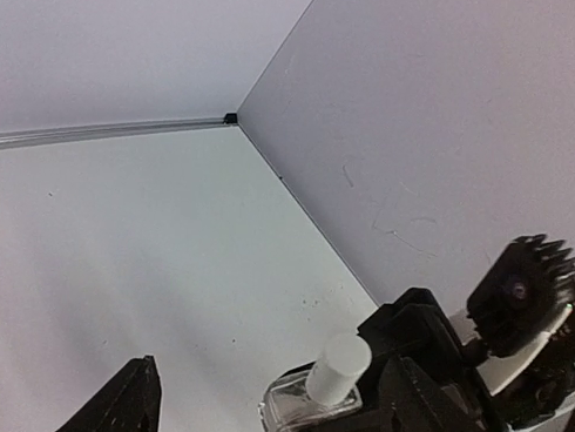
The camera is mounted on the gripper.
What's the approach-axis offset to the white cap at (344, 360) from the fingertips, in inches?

0.8 inches

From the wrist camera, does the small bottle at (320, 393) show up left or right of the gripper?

Right

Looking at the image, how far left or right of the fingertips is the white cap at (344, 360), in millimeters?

22 millimeters to the right

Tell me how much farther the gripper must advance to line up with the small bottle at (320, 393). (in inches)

0.8 inches

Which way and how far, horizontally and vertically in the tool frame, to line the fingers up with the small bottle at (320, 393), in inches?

0.6 inches to the right and 1.5 inches down

